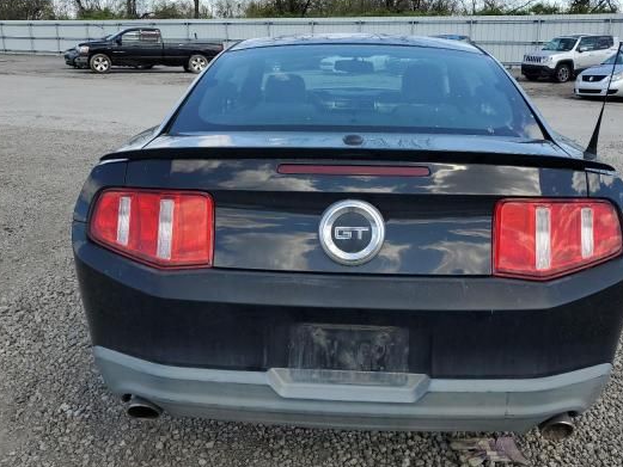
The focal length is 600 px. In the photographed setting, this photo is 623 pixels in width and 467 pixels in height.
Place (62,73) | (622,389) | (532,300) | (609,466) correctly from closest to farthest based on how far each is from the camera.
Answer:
(532,300) < (609,466) < (622,389) < (62,73)

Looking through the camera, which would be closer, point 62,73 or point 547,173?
point 547,173

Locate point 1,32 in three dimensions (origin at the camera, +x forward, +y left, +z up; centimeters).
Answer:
(4199, 2130, 1383)

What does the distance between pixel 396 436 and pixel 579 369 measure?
2.96ft

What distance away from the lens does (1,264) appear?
176 inches

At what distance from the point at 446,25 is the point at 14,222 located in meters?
30.2

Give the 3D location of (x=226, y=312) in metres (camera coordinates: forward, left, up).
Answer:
(1.84, 0.26, -0.24)

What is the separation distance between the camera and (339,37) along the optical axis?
3327 mm

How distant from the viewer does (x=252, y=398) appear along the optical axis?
1873 mm

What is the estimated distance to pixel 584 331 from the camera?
1842 millimetres

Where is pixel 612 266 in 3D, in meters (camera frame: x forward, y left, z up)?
(1.89, -0.96, -0.11)

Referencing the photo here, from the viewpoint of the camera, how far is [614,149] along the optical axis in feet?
29.4

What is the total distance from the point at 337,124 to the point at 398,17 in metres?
34.3

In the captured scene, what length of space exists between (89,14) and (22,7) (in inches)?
300

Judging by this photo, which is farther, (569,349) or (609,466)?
(609,466)

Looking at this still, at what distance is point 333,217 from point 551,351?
2.59 ft

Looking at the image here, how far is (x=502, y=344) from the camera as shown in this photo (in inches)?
70.6

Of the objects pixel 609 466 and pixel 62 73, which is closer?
pixel 609 466

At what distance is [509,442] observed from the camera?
7.93ft

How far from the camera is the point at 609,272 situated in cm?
187

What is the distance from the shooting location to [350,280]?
180 cm

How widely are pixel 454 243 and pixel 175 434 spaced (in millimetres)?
1484

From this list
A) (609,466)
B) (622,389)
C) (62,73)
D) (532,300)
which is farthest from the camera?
(62,73)
